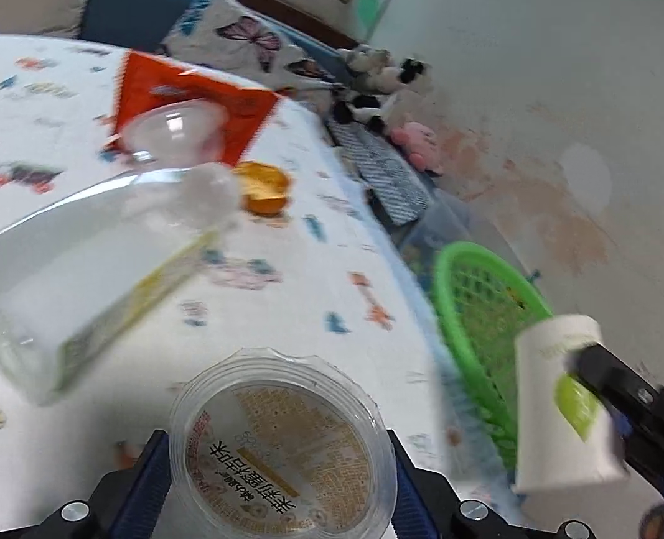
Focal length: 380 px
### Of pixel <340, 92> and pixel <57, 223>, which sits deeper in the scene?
pixel <340, 92>

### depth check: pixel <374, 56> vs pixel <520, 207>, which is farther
pixel <374, 56>

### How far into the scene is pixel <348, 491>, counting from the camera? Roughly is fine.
0.10 meters

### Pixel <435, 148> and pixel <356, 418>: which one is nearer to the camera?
pixel <356, 418>

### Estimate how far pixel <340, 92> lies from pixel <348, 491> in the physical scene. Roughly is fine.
1.38 meters

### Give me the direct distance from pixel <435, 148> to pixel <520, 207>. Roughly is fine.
0.35 meters

